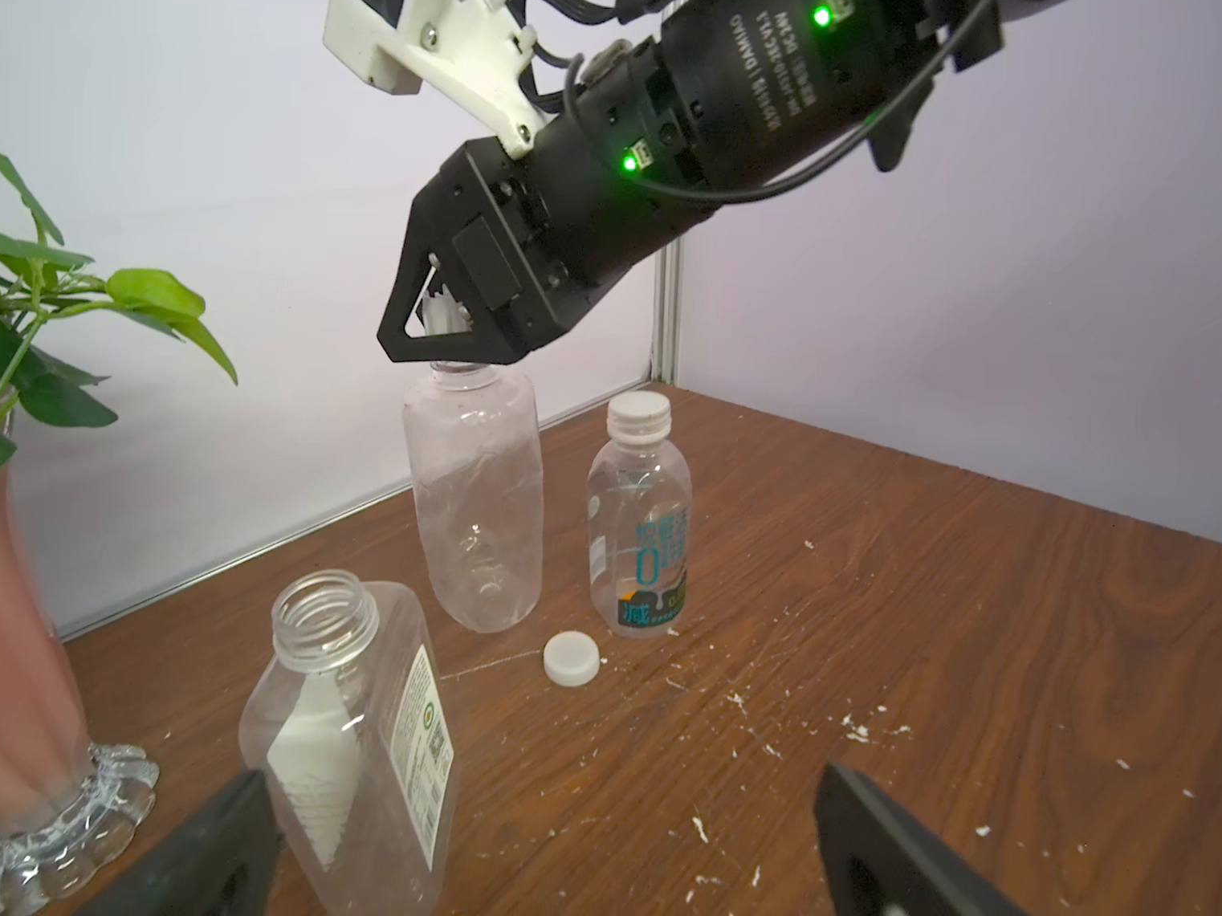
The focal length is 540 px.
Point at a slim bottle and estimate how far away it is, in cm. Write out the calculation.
Location: (641, 482)
Endpoints: (639, 391), (639, 637)
Span in pixels = 637 - 391 = 246 px
True span ≈ 16.5 cm
Depth = focal length * true span / span in pixels = 540 * 16.5 / 246 = 36.2 cm
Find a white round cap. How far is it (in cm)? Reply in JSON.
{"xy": [572, 660], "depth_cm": 37.7}
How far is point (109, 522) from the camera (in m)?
0.492
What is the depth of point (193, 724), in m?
0.371
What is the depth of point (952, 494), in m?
0.517
